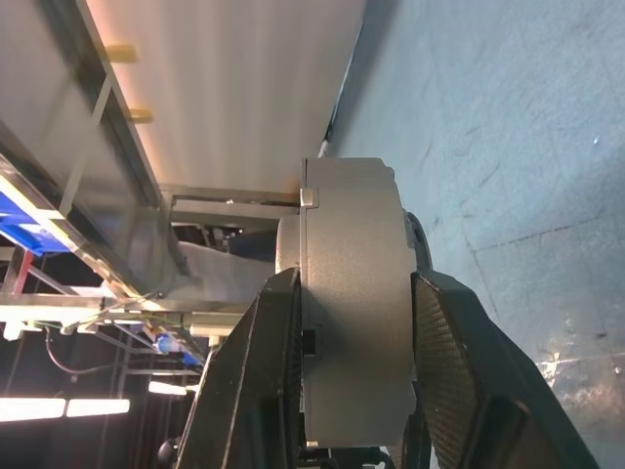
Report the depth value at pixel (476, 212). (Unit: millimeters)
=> Looks like 255mm.
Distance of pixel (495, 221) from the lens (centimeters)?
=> Estimated at 23.5cm.
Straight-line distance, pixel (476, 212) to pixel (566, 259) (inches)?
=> Just about 3.1in.
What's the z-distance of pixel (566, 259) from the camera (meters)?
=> Roughly 0.181m from the viewpoint.
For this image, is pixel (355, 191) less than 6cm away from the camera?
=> No
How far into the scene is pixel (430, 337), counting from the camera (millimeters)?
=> Pixel (430, 337) sits about 77mm away.
